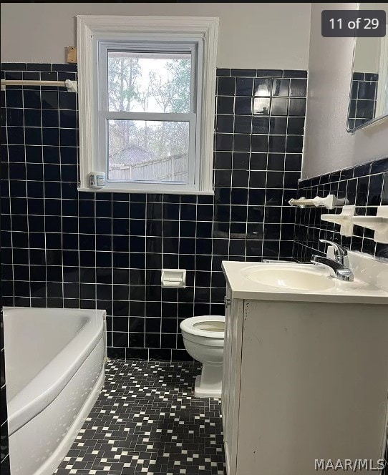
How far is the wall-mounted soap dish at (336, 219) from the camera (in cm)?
155.2
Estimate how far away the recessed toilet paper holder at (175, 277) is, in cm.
253.5
